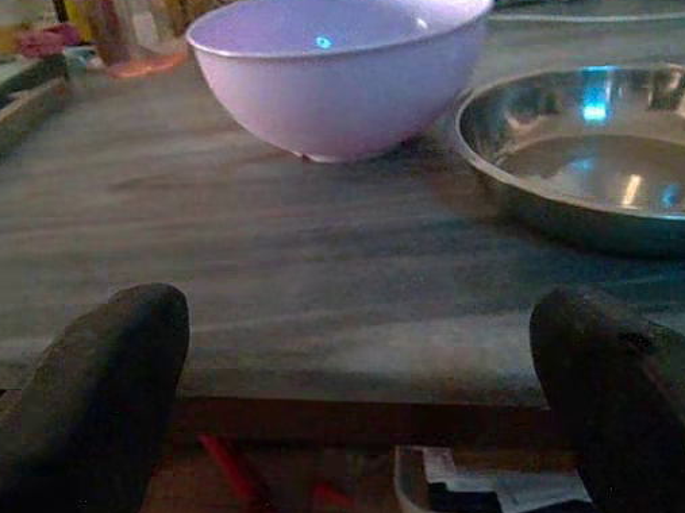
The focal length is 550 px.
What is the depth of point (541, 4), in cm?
46.3
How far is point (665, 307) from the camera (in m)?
0.163
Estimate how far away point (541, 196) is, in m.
0.174
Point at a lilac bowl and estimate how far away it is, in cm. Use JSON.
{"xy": [338, 60], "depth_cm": 19.9}
